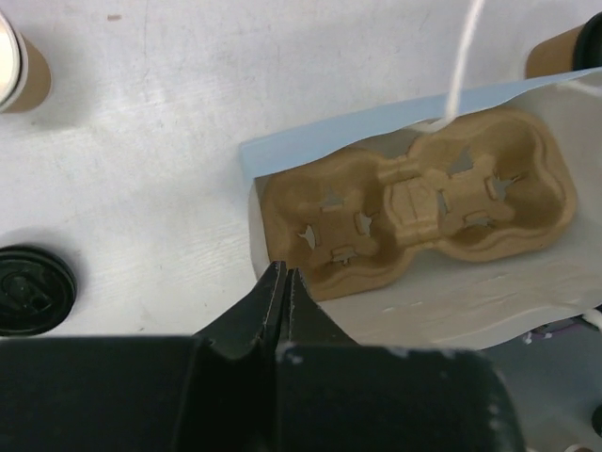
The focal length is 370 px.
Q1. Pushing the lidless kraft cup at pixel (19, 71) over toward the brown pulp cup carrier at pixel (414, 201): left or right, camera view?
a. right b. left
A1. a

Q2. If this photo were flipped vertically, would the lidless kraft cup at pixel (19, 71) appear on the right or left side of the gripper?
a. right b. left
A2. b

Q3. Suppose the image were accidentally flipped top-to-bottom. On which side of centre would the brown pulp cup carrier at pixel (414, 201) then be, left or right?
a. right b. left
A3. a

